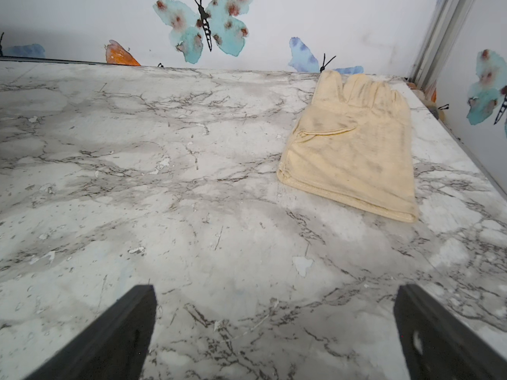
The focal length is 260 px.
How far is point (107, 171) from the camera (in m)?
0.252
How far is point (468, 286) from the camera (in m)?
0.195
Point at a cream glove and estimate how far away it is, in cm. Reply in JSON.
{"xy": [345, 160], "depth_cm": 27.2}
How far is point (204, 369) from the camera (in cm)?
15.0
